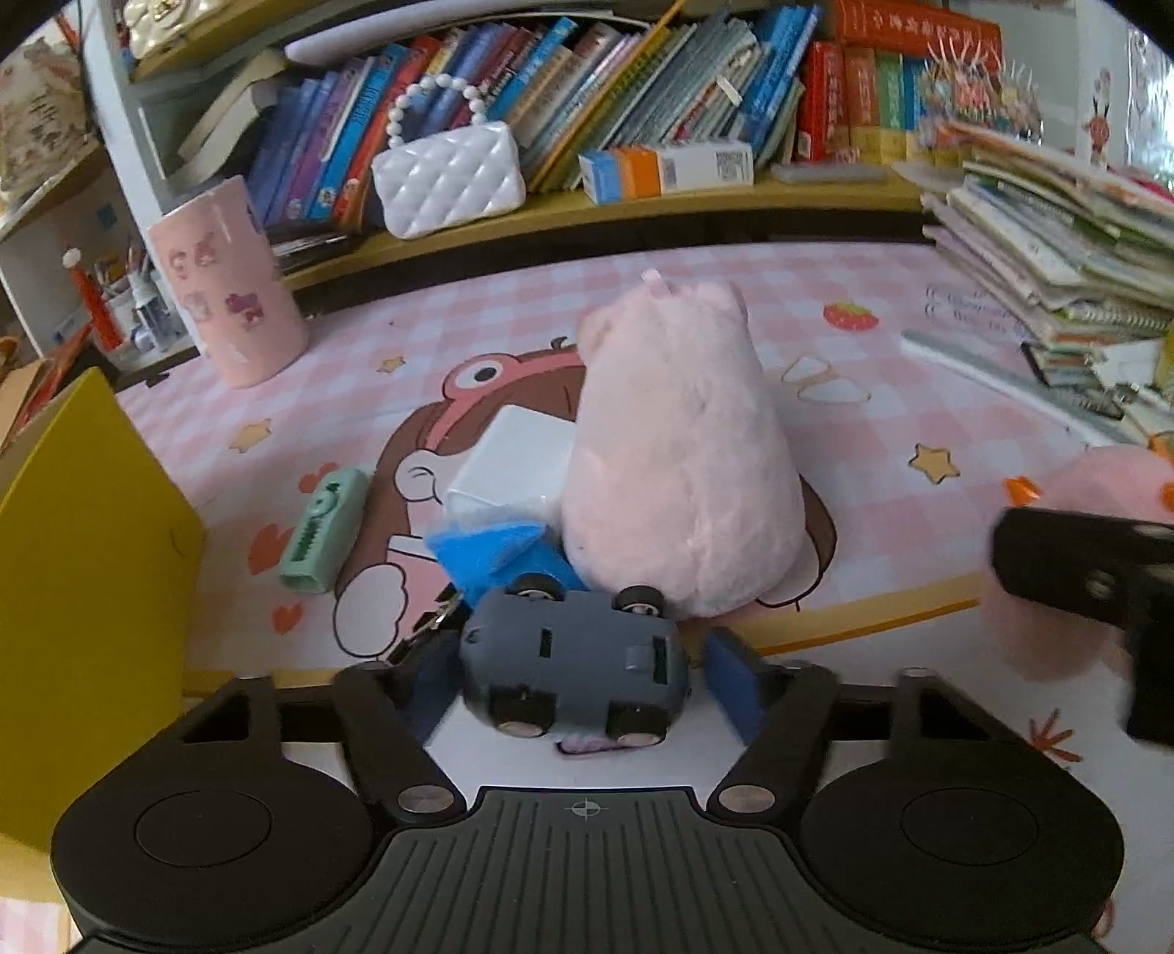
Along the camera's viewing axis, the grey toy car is 129 mm out.
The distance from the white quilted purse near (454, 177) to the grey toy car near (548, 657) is 430 mm.
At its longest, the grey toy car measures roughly 57 mm.
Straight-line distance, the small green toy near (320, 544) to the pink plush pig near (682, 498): 163 mm.
